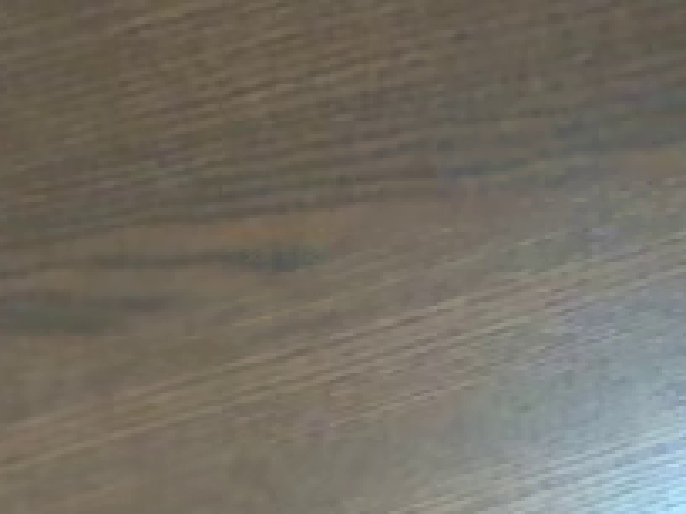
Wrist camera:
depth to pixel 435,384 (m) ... 0.275
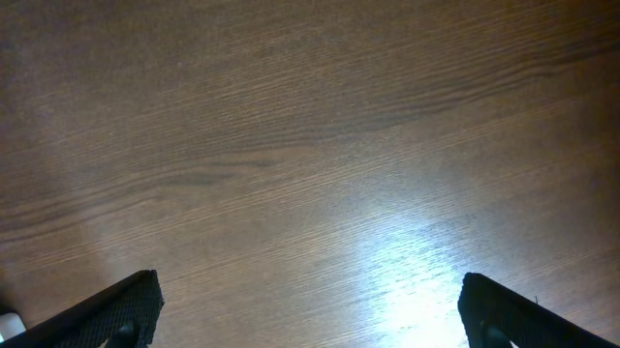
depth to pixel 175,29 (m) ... 0.244
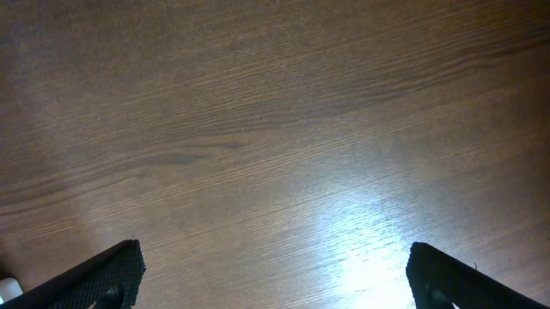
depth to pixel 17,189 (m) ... 0.253
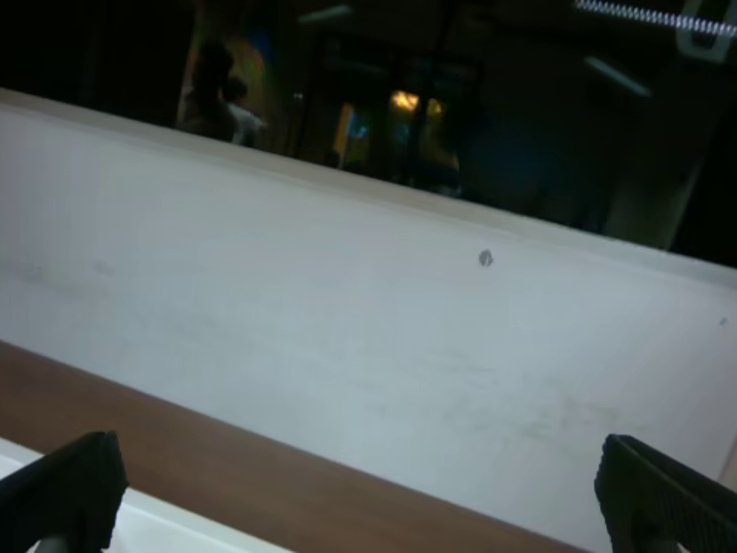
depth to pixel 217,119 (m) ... 0.694
